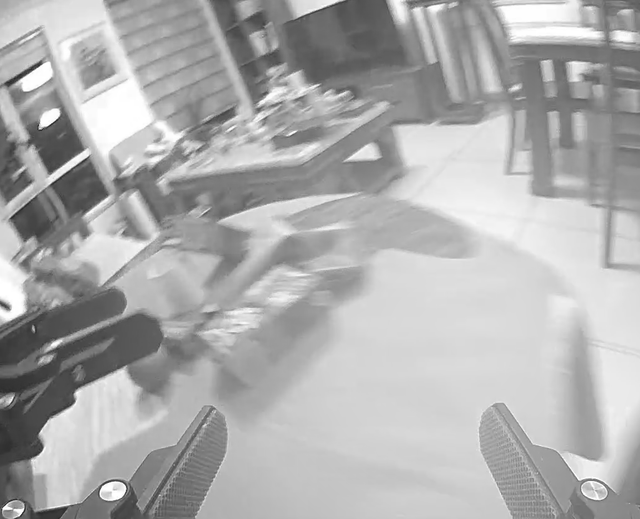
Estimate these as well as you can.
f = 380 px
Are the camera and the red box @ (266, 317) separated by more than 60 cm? No
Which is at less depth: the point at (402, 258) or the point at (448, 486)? The point at (448, 486)
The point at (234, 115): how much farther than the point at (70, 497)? 405.0 cm
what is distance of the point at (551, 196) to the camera 162.8 cm
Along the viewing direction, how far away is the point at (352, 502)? 16.7 cm
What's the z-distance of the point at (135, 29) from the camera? 320.1 cm
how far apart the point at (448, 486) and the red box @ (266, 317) 16.9 cm
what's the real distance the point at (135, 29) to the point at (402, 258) 432.0 cm
